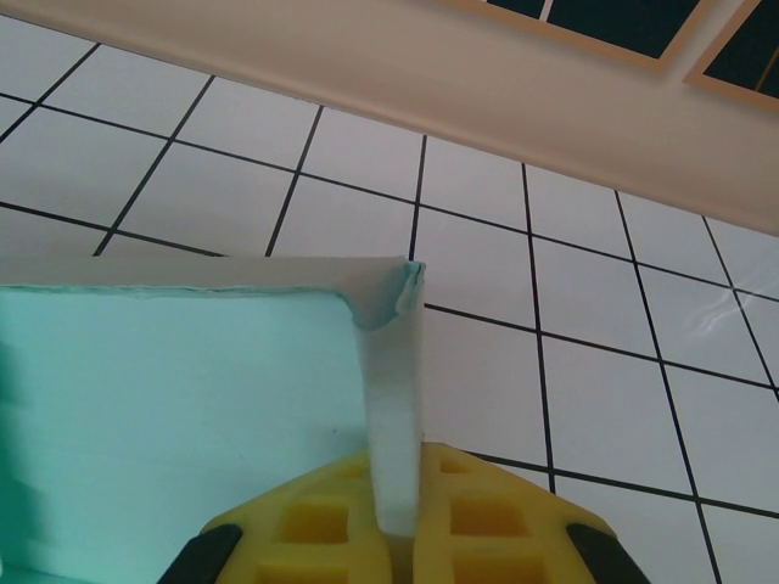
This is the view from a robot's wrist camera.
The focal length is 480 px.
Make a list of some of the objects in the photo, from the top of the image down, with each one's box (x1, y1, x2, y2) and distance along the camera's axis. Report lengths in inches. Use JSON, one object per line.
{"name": "framed picture", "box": [685, 0, 779, 112], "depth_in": 16.0}
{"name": "framed picture", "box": [439, 0, 713, 72], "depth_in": 15.6}

